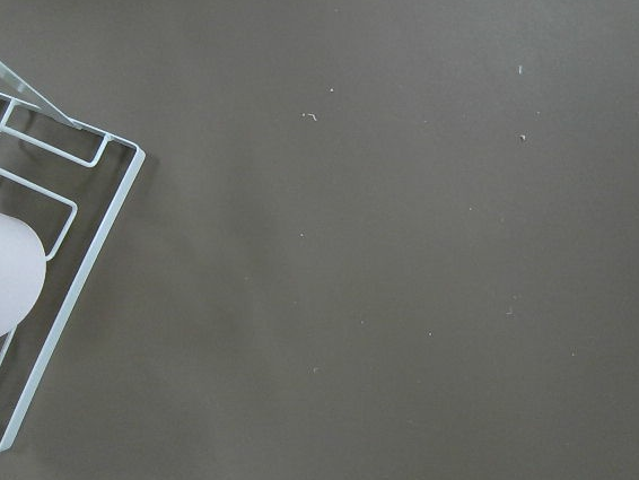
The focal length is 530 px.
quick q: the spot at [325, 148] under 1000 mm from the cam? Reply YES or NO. YES
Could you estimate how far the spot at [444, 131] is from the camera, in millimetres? 397 mm
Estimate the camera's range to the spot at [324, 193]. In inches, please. 15.3 in
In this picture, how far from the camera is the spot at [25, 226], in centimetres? 30.8 cm
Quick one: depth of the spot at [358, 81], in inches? 15.9 in
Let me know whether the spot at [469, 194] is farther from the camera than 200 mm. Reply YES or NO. YES
